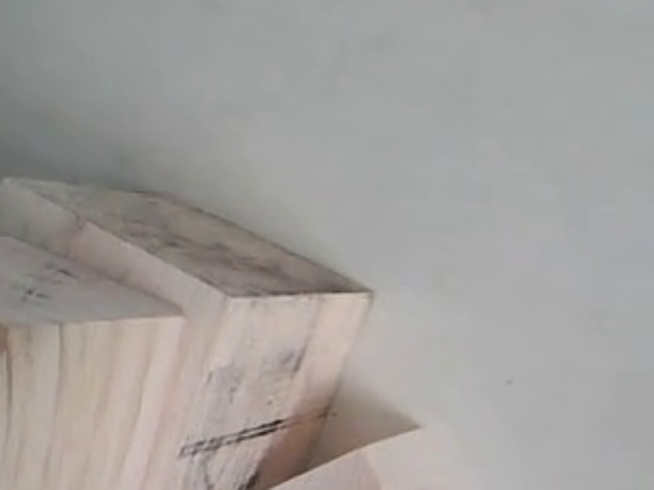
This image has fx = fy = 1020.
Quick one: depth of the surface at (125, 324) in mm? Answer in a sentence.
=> The range from the camera to the surface at (125, 324) is 211 mm.
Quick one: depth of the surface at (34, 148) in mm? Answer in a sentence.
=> The range from the camera to the surface at (34, 148) is 354 mm.
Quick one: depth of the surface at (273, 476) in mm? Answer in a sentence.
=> The range from the camera to the surface at (273, 476) is 288 mm.
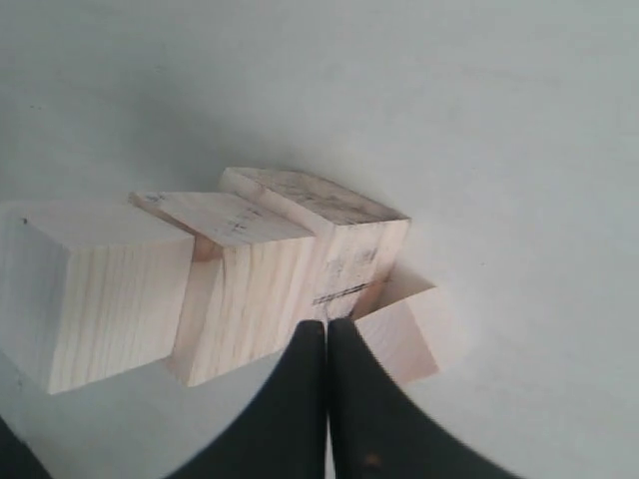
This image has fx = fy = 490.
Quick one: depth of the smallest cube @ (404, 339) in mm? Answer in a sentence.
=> The range from the camera to the smallest cube @ (404, 339) is 245 mm.
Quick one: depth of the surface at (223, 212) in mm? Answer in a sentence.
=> The range from the camera to the surface at (223, 212) is 217 mm.
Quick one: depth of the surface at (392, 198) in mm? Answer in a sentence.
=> The range from the camera to the surface at (392, 198) is 288 mm.
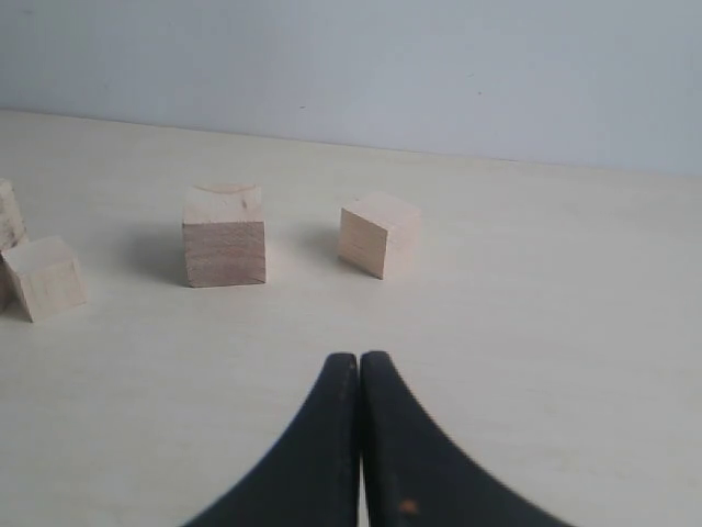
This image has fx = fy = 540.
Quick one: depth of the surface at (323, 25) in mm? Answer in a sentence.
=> The range from the camera to the surface at (323, 25) is 597 mm.
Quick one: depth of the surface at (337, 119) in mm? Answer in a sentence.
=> The range from the camera to the surface at (337, 119) is 661 mm.
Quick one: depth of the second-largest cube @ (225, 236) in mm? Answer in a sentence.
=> The range from the camera to the second-largest cube @ (225, 236) is 406 mm.
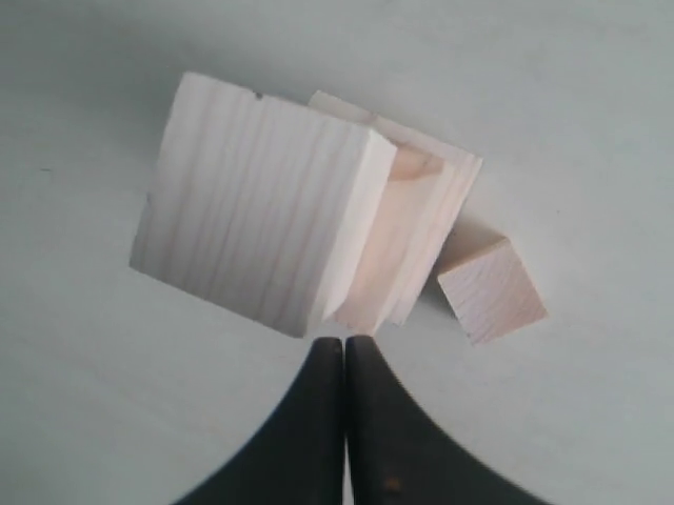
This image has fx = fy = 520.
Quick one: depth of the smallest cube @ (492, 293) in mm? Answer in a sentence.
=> The range from the camera to the smallest cube @ (492, 293) is 247 mm.
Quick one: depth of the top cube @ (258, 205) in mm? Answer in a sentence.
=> The range from the camera to the top cube @ (258, 205) is 118 mm.
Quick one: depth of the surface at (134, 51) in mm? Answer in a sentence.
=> The range from the camera to the surface at (134, 51) is 330 mm.
